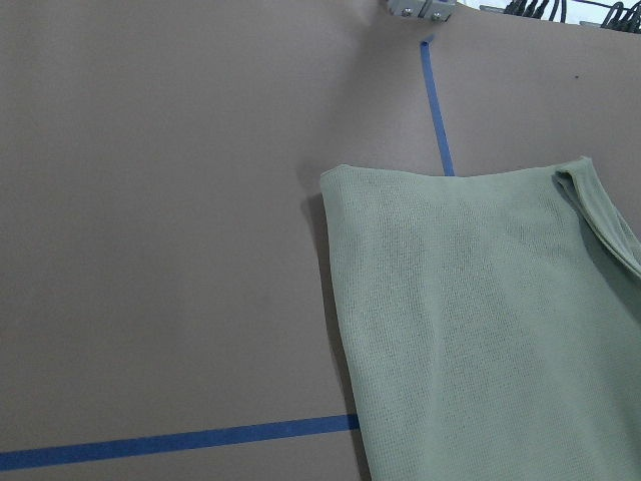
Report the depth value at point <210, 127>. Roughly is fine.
38 cm

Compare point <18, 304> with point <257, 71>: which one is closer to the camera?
point <18, 304>

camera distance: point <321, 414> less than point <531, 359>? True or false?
true

